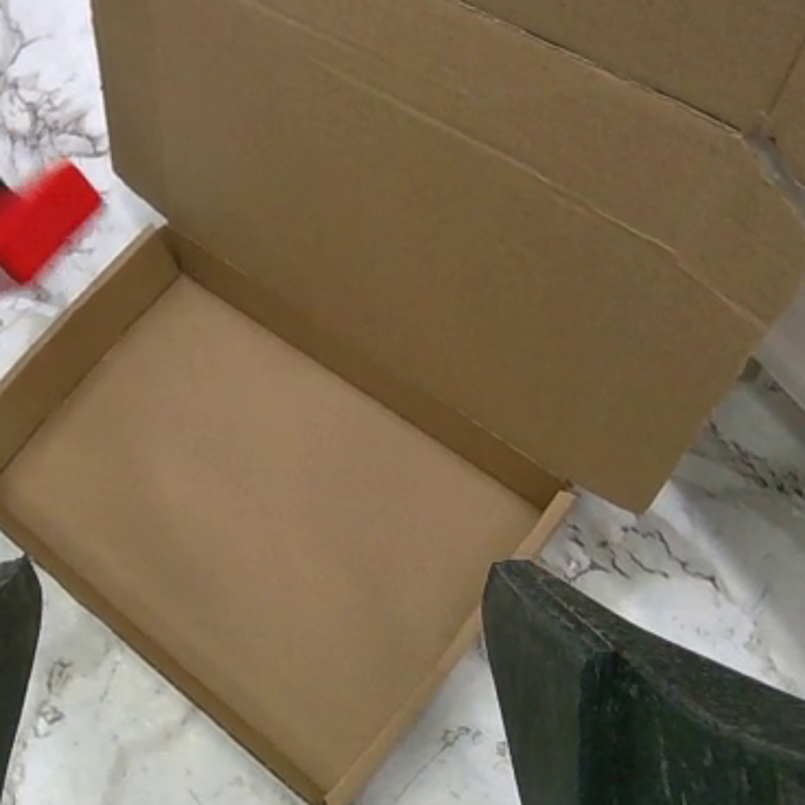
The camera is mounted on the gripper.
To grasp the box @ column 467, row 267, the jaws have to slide right.
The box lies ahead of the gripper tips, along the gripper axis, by 12.9cm.
